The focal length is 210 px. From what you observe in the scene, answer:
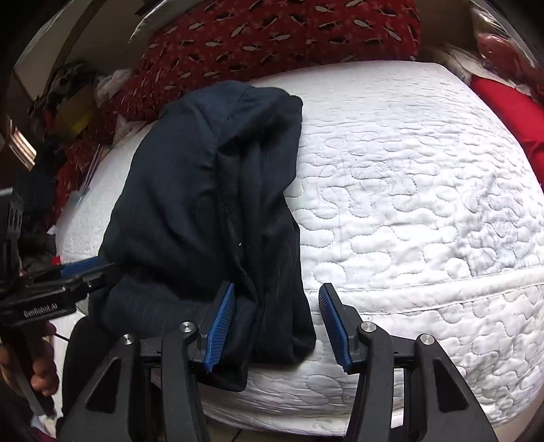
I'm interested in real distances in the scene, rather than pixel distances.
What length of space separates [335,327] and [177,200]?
122mm

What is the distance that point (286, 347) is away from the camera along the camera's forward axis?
0.329 feet

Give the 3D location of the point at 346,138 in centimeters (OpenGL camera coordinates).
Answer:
(7.0, 8.9, -18.4)

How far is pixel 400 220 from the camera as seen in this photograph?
12.7 centimetres

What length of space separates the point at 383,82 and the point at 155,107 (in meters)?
0.677

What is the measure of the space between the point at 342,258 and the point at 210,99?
0.181 m

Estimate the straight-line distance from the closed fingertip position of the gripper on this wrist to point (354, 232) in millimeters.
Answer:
64

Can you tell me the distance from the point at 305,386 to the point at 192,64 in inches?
27.05

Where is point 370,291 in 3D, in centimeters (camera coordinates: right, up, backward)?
(5.7, -3.8, -11.4)

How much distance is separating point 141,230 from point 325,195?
0.467 ft

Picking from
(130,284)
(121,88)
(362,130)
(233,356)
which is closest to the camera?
(233,356)

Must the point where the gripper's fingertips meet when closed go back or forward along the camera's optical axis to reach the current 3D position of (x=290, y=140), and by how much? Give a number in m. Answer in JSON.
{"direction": "forward", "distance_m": 0.038}

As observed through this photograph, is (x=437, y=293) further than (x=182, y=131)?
No

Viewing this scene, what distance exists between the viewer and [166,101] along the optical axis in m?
0.524

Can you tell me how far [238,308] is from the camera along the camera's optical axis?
0.110 metres

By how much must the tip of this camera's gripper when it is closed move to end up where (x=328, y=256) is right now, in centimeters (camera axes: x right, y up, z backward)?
(3.4, 1.8, -0.6)

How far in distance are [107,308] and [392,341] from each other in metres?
0.166

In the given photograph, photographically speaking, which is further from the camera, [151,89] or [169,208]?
[151,89]

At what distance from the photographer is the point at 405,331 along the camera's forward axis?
0.094m

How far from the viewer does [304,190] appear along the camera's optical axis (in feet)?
0.559

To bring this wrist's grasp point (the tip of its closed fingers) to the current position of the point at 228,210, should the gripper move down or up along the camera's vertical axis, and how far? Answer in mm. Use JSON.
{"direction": "up", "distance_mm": 47}

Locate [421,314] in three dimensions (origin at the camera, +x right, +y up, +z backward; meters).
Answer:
(0.087, -0.050, -0.094)

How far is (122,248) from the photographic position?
130 millimetres

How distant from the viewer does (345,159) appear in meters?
0.171

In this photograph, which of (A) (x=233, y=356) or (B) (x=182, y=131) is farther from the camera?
(B) (x=182, y=131)

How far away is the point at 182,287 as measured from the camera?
125mm

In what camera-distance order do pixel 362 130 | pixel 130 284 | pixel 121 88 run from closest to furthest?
pixel 130 284 < pixel 362 130 < pixel 121 88
